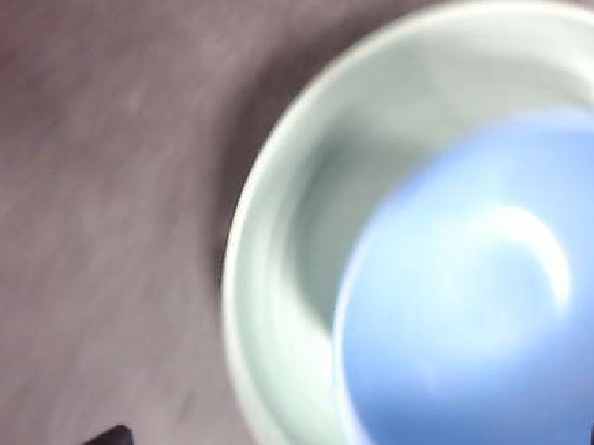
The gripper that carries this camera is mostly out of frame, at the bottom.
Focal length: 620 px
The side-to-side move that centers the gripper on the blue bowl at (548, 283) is 7.0 centimetres to the right.
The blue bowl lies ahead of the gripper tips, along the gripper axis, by 12.1 centimetres.
